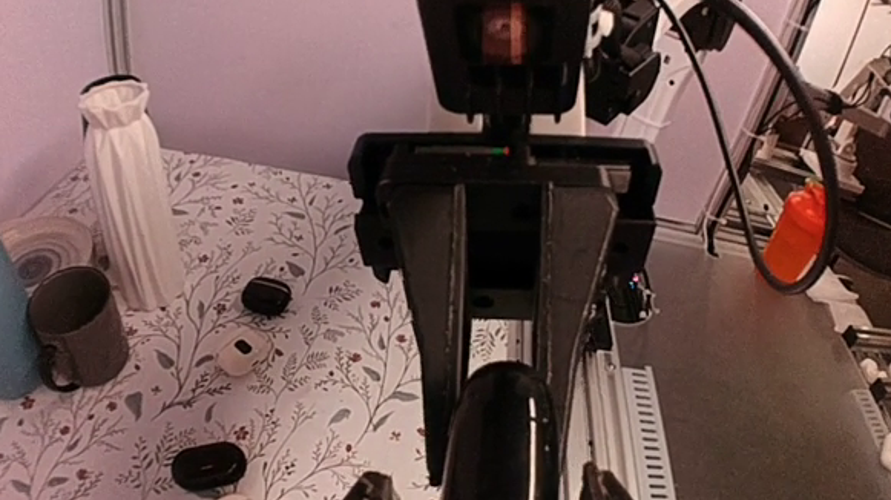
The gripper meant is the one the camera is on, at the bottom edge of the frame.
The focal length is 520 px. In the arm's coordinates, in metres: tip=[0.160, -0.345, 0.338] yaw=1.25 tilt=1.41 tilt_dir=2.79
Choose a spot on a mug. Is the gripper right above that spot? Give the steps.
Mug: pixel (72, 335)
Spot straight below the gripper: (487, 493)
Error right in the image ≈ -0.318 m
Error up in the image ≈ 0.187 m
Image right, in the arm's axes = (cos(yaw), sin(yaw)) = (cos(1.25), sin(1.25)) = (0.315, 0.949)
Image up, in the arm's axes = (-sin(yaw), cos(yaw)) = (-0.949, 0.315)
Move = error right × image right + error up × image up = -0.318 × (0.315, 0.949) + 0.187 × (-0.949, 0.315) = (-0.278, -0.243) m
Target = tip + move = (0.160, -0.345) + (-0.278, -0.243) = (-0.118, -0.588) m
Length of the move = √((-0.278)² + (-0.243)²) = 0.369 m
Lined up (within 0.02 m)? 0.369 ≥ 0.02, so no
